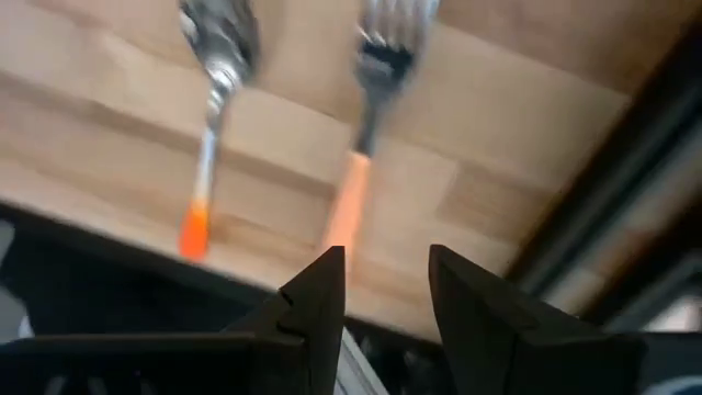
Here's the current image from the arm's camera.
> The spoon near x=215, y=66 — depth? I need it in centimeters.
16.6 centimeters
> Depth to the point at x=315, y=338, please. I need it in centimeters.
6.2 centimeters
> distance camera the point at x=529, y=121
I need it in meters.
0.161 meters
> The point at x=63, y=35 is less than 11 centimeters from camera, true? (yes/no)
no
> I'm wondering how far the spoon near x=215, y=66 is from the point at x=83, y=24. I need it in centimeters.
6.5 centimeters
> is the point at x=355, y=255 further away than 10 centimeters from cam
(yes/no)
yes
